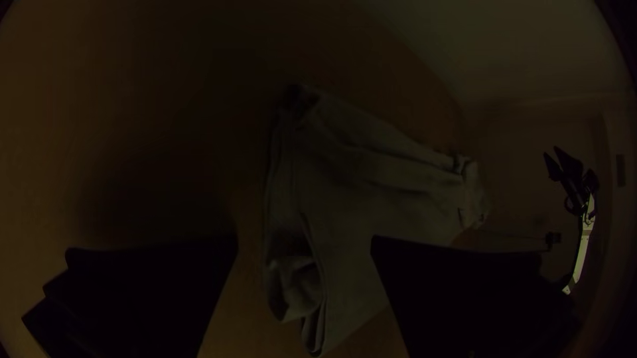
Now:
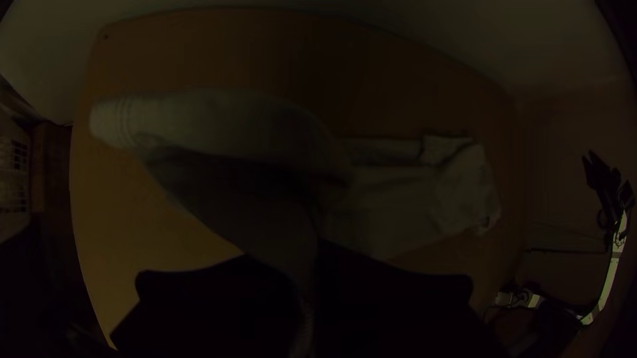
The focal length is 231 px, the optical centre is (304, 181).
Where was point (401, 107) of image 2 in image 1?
[402, 107]
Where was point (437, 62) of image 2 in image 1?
[418, 66]
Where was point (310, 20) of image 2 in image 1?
out of view
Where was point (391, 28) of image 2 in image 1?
[382, 20]
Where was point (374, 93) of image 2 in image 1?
[381, 86]
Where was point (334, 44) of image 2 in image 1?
[338, 15]
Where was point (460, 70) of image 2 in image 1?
[432, 78]
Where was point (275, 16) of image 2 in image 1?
out of view
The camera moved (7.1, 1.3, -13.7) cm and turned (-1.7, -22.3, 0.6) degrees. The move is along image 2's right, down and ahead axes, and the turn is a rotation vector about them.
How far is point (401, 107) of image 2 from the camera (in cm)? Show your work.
In image 1: (402, 107)
Lens distortion: too large to triangulate
Estimated depth ~ 34.7 cm
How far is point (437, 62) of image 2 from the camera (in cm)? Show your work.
In image 1: (418, 66)
Lens distortion: too large to triangulate
Estimated depth ~ 40.9 cm
